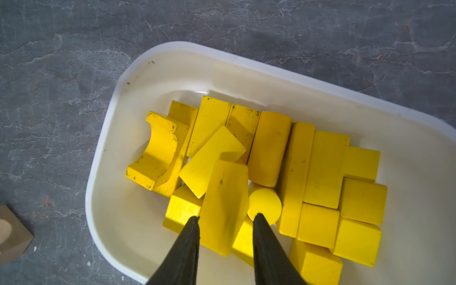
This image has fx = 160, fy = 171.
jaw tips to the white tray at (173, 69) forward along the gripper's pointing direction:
86 mm
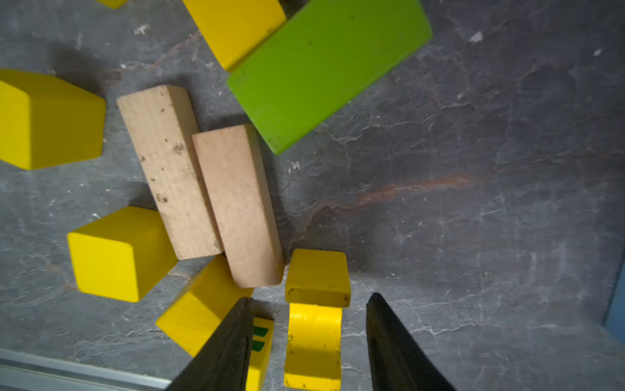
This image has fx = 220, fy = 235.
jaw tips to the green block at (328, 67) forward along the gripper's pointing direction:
18 mm
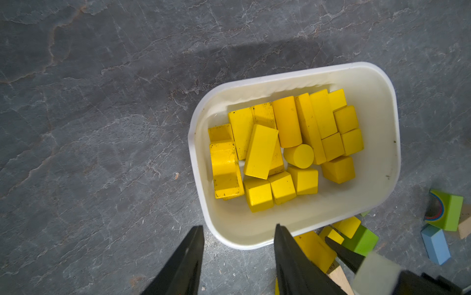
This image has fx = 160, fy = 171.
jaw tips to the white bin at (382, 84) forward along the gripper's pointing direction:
142 mm
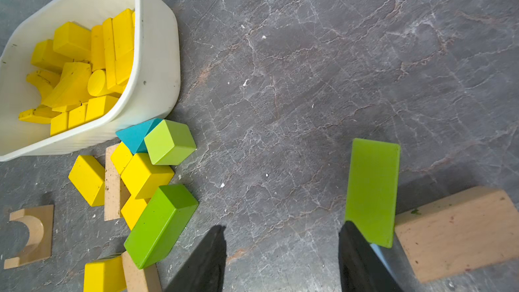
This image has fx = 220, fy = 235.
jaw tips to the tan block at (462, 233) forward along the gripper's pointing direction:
20 mm
